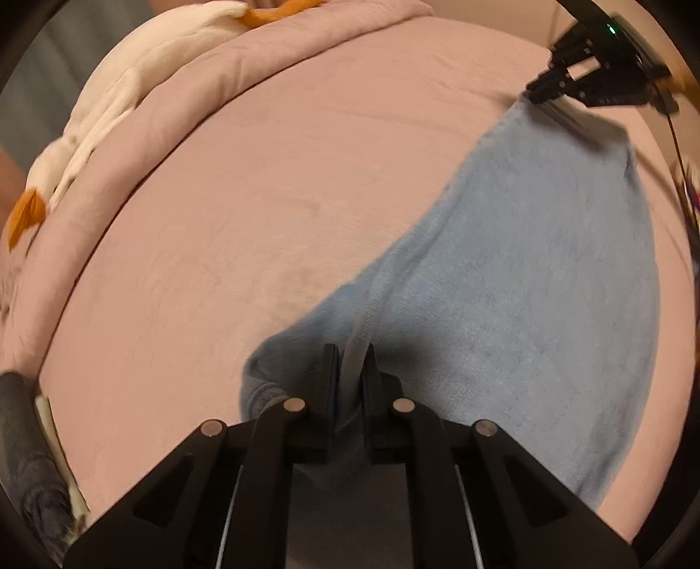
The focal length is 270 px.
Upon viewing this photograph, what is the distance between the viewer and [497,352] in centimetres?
11.6

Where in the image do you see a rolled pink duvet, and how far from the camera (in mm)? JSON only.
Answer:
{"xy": [197, 101], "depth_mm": 232}

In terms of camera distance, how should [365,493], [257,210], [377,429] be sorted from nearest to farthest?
[377,429], [365,493], [257,210]

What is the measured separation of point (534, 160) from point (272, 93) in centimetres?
30.5

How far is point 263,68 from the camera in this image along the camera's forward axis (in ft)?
0.888

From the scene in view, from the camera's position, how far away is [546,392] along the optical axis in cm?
10.4

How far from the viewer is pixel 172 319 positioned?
157 millimetres

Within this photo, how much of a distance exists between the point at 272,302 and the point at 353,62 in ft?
1.182

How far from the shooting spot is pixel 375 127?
208 mm

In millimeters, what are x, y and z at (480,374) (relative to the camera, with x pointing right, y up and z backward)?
(62, -40, -113)

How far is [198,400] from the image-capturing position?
13.2 cm

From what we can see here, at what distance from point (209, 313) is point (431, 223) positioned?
0.144 meters

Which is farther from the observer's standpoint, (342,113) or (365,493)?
(342,113)

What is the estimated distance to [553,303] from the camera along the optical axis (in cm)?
12.0

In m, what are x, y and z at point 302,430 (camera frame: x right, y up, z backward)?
(-0.014, -0.041, -0.071)

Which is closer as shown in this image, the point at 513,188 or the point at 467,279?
the point at 467,279

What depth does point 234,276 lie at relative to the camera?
0.163m

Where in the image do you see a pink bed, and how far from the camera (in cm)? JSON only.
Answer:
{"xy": [262, 218], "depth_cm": 17.9}

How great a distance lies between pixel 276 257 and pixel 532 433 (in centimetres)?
17.6
